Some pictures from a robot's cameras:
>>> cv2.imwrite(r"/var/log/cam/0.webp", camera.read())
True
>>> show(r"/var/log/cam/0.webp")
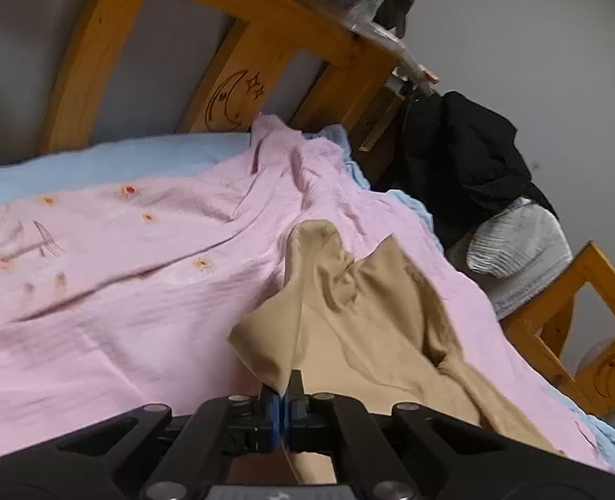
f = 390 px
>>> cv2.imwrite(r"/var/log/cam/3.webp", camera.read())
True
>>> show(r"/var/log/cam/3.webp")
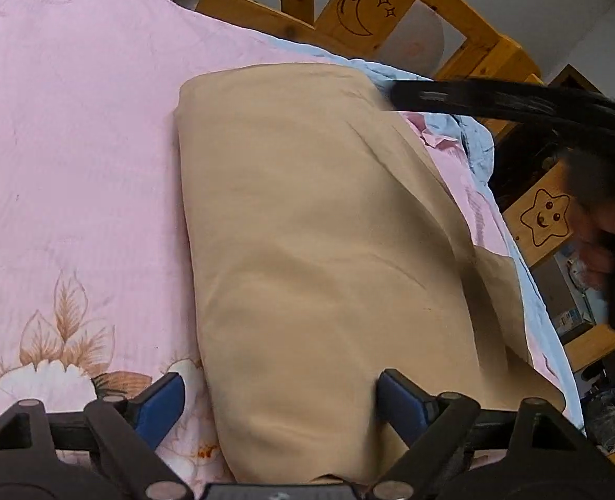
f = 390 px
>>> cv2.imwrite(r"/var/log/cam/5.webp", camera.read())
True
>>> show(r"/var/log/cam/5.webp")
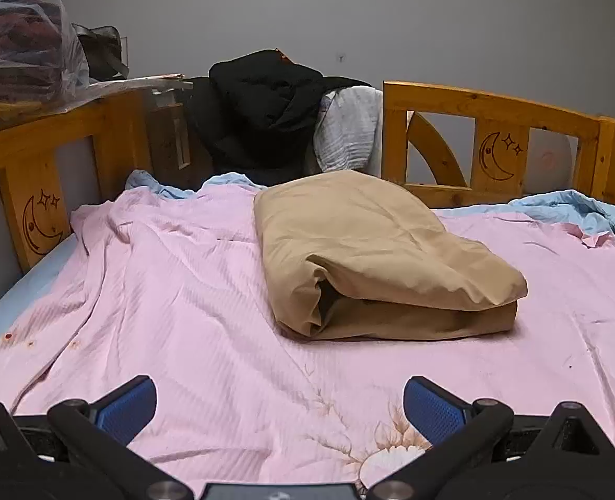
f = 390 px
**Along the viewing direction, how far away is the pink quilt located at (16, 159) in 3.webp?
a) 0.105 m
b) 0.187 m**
b

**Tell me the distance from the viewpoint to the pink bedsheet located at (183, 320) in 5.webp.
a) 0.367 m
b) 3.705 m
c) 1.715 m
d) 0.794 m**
a

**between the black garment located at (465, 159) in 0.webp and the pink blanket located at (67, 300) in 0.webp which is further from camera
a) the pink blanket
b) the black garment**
b

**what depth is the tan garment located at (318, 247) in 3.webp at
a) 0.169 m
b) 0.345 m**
a

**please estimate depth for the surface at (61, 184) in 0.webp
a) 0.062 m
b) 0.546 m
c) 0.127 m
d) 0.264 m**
d

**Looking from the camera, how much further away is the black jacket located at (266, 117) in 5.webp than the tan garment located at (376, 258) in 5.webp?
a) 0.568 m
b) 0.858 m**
a

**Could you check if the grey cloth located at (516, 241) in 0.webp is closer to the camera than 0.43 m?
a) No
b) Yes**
a

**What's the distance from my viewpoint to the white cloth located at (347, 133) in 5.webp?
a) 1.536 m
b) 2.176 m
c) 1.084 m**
c

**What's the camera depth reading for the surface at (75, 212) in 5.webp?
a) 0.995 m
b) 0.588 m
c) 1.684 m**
b

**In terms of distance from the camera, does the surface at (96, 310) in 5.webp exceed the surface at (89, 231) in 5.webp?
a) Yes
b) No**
b

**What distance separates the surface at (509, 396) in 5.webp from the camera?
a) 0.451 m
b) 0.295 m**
b

